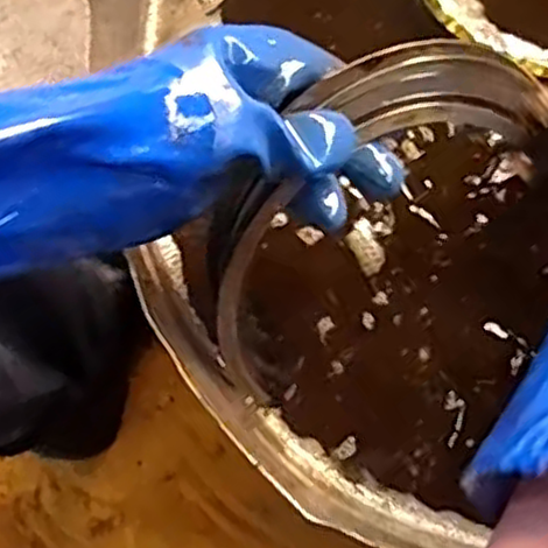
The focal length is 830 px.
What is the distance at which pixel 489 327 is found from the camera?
1.503 ft

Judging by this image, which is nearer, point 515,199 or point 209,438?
point 515,199

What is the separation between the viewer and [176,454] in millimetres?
779

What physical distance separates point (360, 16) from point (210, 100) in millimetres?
192

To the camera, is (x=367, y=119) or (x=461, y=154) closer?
(x=367, y=119)

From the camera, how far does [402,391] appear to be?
1.524 ft

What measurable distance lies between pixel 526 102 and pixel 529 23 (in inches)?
3.08

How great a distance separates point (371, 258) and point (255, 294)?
0.07 m

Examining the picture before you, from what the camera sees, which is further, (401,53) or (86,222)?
(401,53)

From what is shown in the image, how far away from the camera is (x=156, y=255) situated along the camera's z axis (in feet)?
1.58

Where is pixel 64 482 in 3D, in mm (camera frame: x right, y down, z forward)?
(-188, 187, 794)

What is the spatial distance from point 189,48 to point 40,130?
88 millimetres

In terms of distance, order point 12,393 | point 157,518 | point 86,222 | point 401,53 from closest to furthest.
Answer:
1. point 86,222
2. point 401,53
3. point 12,393
4. point 157,518

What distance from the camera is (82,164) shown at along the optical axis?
12.94 inches

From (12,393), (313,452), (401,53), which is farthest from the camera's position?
(12,393)

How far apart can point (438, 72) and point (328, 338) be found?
0.16 m

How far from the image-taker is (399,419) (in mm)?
463

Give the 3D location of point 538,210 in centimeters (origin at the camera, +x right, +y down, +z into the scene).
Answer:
(15.1, -3.6, 46.7)

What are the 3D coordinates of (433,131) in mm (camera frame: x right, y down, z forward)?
(95, -85, 487)

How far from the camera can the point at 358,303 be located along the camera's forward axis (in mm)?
477

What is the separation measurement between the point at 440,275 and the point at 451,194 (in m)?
0.05

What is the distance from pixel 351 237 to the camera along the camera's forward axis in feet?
1.57

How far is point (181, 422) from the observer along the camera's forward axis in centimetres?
77.8
